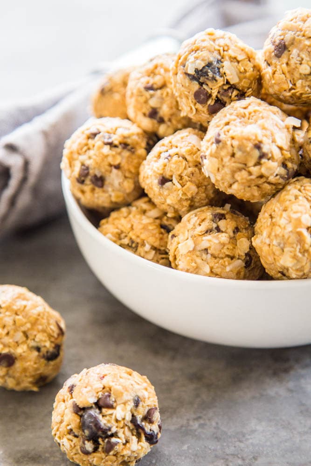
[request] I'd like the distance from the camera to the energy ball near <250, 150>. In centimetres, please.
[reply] 30.9
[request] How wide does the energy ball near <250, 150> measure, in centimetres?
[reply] 3.6
